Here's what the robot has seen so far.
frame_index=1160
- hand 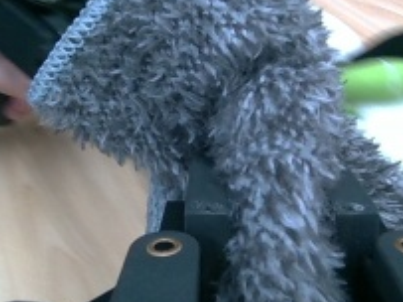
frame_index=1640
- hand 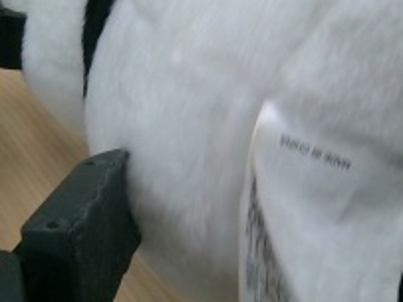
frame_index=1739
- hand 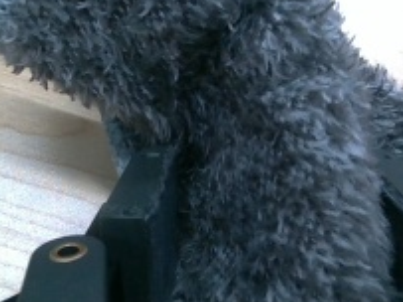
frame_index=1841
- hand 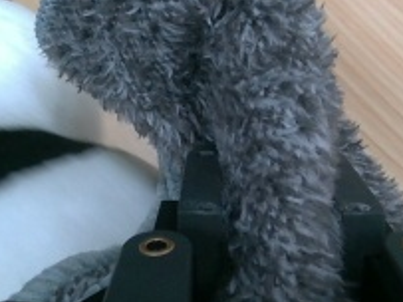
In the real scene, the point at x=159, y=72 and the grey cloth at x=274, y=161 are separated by 3.4 cm, point to point.
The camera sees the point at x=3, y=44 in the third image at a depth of 9.5 cm.
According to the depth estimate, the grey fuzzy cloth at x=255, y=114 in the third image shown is 8.5 cm from the camera.
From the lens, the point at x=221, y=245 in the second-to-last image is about 8.3 cm away.
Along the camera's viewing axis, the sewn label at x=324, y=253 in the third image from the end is 8.9 cm out.
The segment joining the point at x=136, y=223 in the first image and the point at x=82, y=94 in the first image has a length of 19.1 cm.
